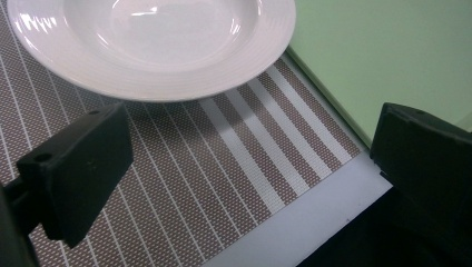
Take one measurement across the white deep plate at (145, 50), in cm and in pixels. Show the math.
Actual span ≈ 16.2 cm
Edge pixels: (28, 50), (283, 50)
Span in the image = 283 - 28 = 255 px
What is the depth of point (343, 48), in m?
0.239
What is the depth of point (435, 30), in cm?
27.6
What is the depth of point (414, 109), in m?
0.079
